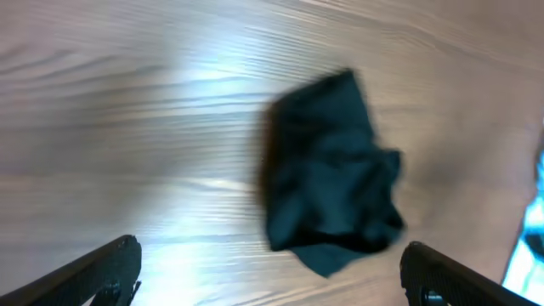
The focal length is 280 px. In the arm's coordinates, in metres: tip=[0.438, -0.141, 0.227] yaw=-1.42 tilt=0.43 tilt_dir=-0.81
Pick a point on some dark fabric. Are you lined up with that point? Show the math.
Dark fabric: at (335, 221)
Spot straight below the gripper: (199, 142)
Gap right in the image ≈ 0.124 m
Gap up in the image ≈ -0.075 m
Image right, in the arm's axes = (cos(yaw), sin(yaw)) = (cos(-1.42), sin(-1.42)) = (0.150, -0.989)
Image up, in the arm's axes = (-sin(yaw), cos(yaw)) = (0.989, 0.150)
Move = gap right × image right + gap up × image up = 0.124 × (0.150, -0.989) + (-0.075) × (0.989, 0.150) = (-0.056, -0.134) m
New position = tip + move = (0.438, -0.141) + (-0.056, -0.134) = (0.382, -0.275) m
Distance to move = √((-0.056)² + (-0.134)²) = 0.145 m
Lined up (within 0.02 m)? 0.145 ≥ 0.02, so no
